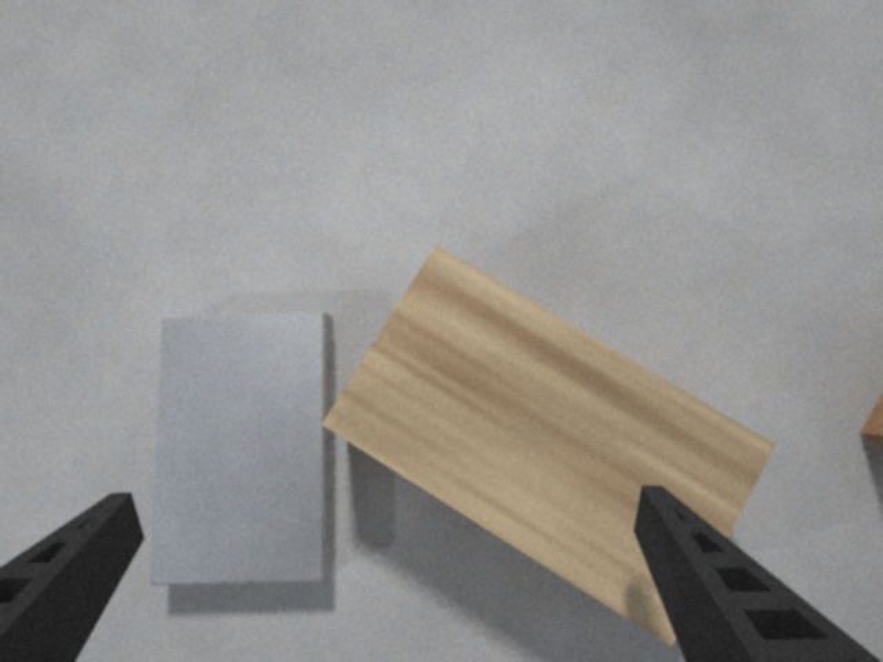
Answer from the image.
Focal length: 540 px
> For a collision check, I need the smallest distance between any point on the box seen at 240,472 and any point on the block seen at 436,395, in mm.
approx. 4 mm
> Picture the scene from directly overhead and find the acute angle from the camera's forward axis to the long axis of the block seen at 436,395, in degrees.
approx. 54 deg
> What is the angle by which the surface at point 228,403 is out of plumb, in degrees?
approx. 90 deg
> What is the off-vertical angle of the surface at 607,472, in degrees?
approx. 90 deg
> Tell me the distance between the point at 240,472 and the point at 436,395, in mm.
approx. 63 mm
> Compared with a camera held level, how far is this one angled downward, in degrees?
approx. 82 deg
